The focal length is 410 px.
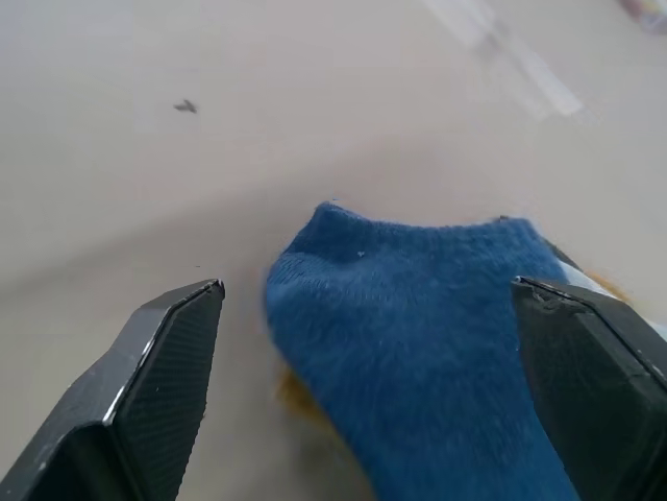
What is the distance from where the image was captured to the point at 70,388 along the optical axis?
0.202 feet

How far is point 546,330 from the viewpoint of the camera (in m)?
0.084

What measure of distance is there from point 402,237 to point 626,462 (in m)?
0.086

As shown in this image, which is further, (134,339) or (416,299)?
(416,299)

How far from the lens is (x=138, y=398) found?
0.201ft

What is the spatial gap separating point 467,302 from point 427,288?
12 millimetres

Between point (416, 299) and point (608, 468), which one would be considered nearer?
point (608, 468)

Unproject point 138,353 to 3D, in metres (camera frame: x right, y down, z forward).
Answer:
(-0.031, 0.017, 0.066)

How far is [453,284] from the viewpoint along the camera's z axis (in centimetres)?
12.8

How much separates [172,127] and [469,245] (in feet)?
0.407

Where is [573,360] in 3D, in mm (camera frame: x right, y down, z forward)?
(44, 20, 74)

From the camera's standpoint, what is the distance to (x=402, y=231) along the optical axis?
0.452ft

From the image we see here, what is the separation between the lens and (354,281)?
12.5cm

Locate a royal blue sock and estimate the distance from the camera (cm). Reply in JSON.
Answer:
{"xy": [417, 334], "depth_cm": 11.8}

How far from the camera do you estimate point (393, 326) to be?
0.118 m

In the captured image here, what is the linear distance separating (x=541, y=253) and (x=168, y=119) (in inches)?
5.94

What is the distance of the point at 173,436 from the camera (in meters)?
0.071
